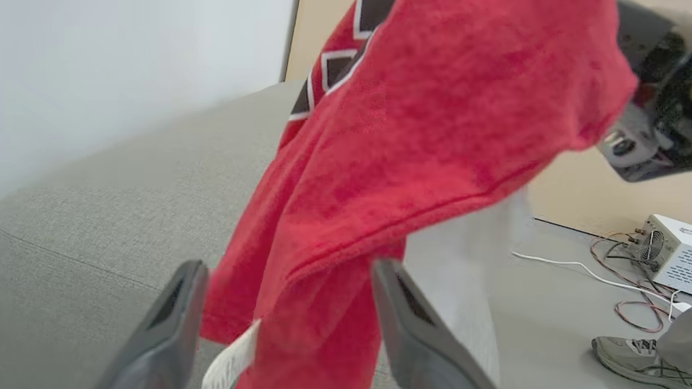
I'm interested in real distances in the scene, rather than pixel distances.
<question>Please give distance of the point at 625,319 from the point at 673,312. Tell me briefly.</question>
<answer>Approximately 218 mm.</answer>
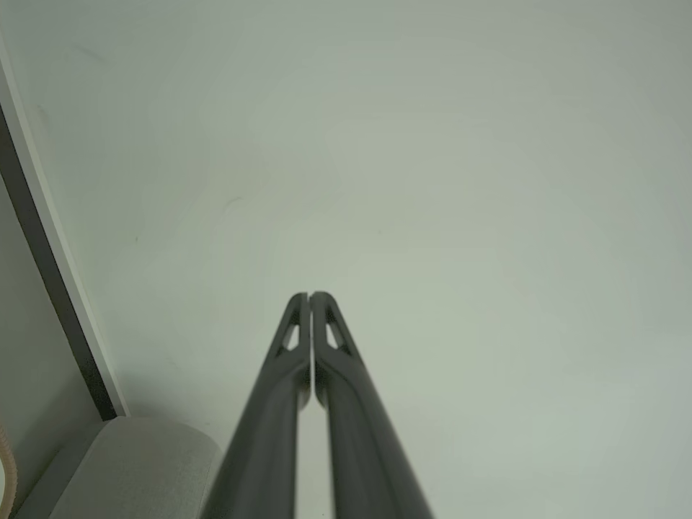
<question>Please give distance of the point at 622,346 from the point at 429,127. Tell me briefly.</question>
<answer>Approximately 596 mm.</answer>
